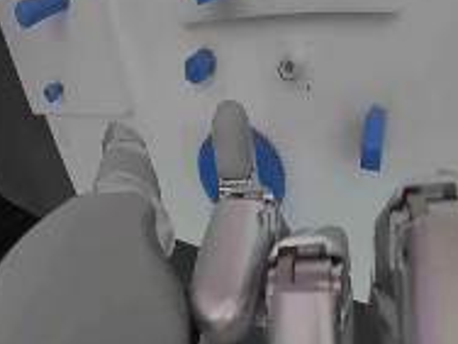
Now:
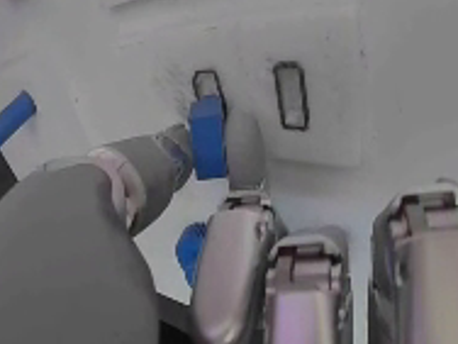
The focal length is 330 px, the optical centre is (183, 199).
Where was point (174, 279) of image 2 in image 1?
[188, 209]
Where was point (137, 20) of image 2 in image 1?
out of view
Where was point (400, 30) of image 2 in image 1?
out of view
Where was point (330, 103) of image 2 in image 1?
out of view
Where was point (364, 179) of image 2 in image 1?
[404, 37]
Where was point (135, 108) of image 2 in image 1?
out of view
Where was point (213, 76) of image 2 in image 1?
out of view
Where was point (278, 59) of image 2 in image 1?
out of view
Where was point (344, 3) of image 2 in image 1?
out of view
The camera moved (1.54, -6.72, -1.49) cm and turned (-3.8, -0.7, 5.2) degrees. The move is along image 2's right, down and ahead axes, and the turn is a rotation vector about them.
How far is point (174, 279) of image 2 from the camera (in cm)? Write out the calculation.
In image 1: (188, 209)
Lens distortion: too large to triangulate
Estimated depth ≈ 28.3 cm
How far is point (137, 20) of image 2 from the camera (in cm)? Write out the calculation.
In image 1: out of view, so can't triangulate
Estimated depth ≈ 14.7 cm
